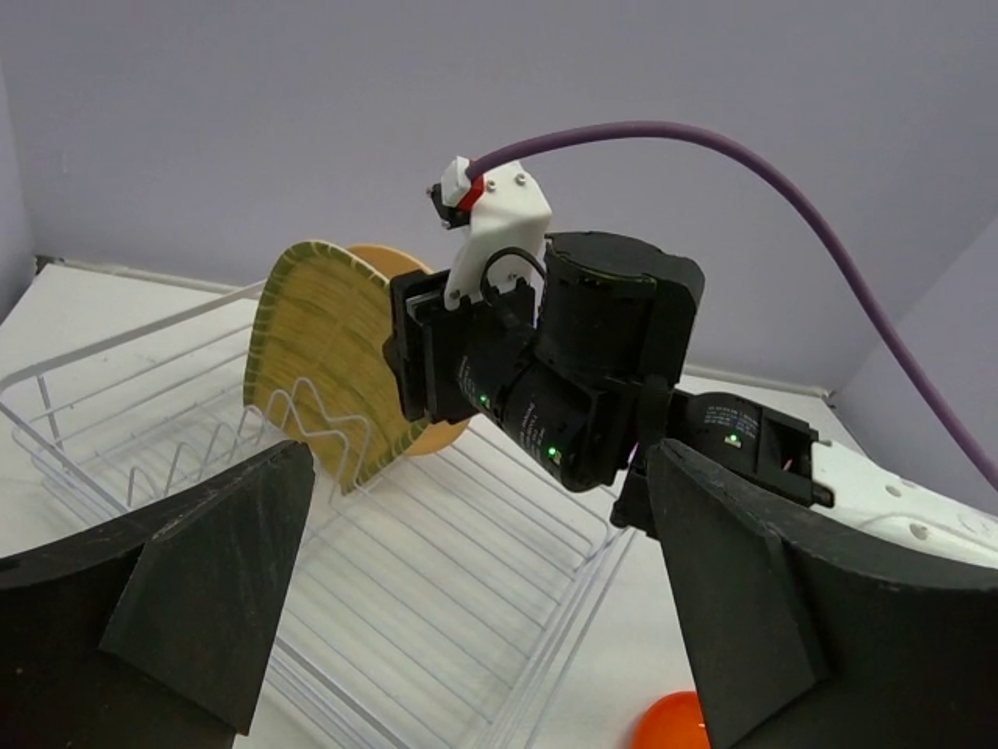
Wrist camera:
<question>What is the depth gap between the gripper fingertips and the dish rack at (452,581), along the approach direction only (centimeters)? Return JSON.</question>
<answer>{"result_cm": 11}</answer>
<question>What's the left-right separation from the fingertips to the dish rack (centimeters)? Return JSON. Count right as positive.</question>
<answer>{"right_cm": -4}</answer>
